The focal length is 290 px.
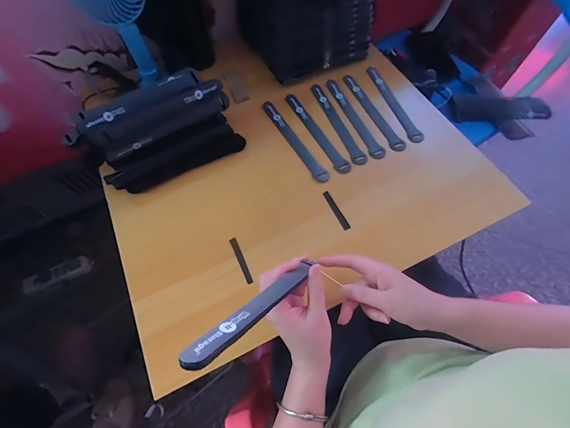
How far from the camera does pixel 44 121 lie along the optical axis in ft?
2.094

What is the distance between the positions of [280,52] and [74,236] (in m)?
0.889

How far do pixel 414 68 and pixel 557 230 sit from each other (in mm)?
1127

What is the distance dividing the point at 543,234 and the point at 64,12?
1.717m

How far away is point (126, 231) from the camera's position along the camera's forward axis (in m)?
0.442

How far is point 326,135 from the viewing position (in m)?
0.513

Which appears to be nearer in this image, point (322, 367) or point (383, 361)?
point (322, 367)

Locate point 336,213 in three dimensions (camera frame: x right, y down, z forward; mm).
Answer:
(81, 0, 447)

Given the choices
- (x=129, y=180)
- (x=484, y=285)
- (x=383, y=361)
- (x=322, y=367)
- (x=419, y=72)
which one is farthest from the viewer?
(x=484, y=285)

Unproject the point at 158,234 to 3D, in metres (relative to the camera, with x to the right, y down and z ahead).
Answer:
(-0.197, 0.032, 0.444)

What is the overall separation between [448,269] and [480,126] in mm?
510

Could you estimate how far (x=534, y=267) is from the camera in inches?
44.24

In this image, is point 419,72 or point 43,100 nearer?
point 43,100

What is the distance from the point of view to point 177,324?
1.253ft

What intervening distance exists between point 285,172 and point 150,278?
0.262m

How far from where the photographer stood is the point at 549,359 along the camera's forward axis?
254mm

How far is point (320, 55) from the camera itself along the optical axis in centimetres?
57.7

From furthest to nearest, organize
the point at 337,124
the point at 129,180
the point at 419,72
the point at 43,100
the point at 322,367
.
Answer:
the point at 419,72 > the point at 43,100 > the point at 337,124 > the point at 129,180 > the point at 322,367

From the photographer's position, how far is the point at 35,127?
637 mm

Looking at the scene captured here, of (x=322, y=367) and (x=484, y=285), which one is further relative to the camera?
(x=484, y=285)

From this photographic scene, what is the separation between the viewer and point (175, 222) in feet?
1.496

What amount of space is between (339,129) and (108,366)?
0.835 meters

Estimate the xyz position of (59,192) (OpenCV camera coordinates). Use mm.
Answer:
(-705, -67, 892)
